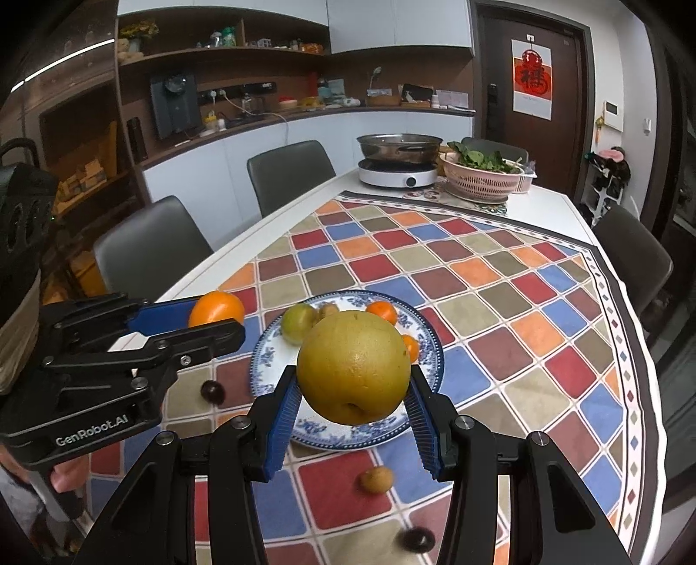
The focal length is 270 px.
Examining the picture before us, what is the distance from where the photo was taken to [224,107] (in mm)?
1130

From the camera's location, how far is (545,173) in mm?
1591

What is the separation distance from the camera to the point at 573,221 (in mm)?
573

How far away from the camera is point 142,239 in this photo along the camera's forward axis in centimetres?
63.9

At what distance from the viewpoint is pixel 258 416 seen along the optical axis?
79mm

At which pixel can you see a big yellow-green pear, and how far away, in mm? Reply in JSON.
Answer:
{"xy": [353, 367], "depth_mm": 90}

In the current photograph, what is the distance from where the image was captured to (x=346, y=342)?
0.310 ft

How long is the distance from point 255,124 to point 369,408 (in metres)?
1.337

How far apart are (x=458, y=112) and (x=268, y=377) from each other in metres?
1.886

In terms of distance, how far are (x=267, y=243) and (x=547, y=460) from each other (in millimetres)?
566

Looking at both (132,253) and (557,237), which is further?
(132,253)

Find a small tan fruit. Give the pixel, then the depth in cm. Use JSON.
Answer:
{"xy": [376, 479], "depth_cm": 18.0}

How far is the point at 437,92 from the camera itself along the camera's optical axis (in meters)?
1.461

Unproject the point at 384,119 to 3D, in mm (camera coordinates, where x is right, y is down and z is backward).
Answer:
(231, -1277, -1583)

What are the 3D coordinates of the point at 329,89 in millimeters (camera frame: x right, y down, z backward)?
(-197, -1796, -1765)

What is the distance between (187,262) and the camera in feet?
2.475

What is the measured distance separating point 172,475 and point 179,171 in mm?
1086

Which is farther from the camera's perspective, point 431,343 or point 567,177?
point 567,177

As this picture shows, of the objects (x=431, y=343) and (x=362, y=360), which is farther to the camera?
(x=431, y=343)
